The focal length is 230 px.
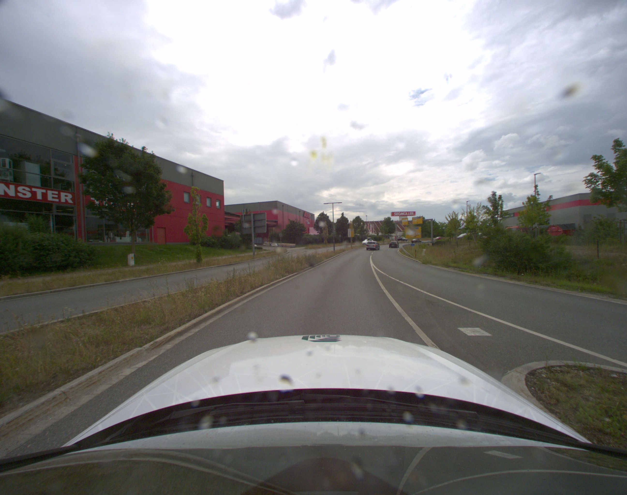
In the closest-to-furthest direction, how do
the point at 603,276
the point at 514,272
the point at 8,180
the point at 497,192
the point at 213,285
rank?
the point at 213,285
the point at 603,276
the point at 514,272
the point at 8,180
the point at 497,192

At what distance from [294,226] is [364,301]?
49.1 meters

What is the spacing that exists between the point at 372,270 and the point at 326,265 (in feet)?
12.7

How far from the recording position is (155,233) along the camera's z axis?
28526mm

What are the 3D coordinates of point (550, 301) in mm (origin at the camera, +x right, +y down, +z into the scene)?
(6886, 1612, 6949)

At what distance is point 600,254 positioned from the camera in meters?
12.9

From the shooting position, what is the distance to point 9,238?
39.4ft

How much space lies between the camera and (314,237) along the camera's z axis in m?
63.7

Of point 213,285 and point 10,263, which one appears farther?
point 10,263

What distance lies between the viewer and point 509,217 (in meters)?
28.0

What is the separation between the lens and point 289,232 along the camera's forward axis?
5448cm

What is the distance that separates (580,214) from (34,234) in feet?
214

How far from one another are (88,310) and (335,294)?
20.6 feet

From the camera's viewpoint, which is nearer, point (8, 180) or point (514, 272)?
point (514, 272)

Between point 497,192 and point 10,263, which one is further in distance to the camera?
point 497,192

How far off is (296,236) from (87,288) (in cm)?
4600

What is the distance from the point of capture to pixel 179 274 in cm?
1368

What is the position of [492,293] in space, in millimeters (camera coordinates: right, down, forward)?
(5944, 1596, 7992)

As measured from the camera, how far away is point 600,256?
12.6 m

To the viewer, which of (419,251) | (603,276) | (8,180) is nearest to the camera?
(603,276)

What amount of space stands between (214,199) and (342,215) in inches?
1828

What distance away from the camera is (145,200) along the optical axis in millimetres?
18901

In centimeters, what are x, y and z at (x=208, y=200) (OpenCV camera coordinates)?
(-1769, -719, 3782)
